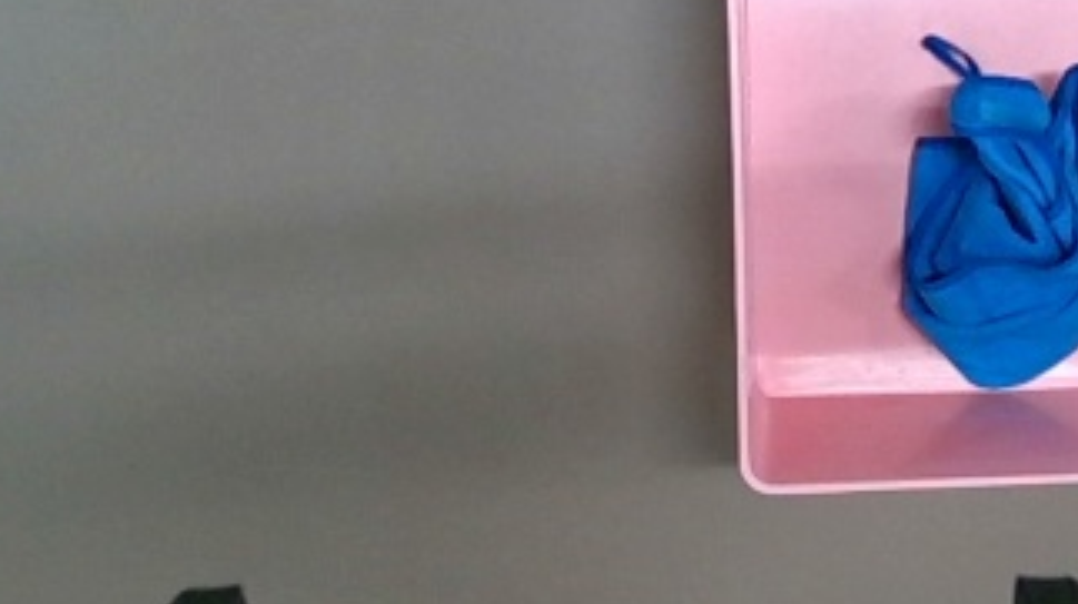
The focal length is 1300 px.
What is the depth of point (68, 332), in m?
0.64
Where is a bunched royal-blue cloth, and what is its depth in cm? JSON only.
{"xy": [1012, 238], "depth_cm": 59.5}
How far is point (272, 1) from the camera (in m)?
0.62
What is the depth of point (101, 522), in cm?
65.4
